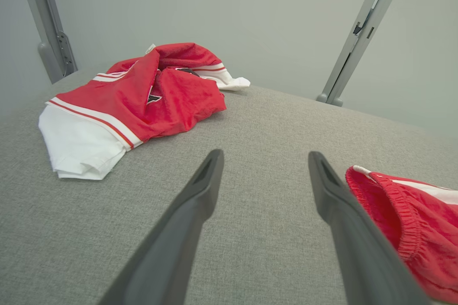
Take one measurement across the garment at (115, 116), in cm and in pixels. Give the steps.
Physical span ~ 27.8 cm
Edges: (49, 154), (218, 58)
Apparent span = sqrt((218 - 49)**2 + (154 - 58)**2) = 194 px
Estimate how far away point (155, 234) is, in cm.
6.2
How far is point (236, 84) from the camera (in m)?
0.392
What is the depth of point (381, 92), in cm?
80.7
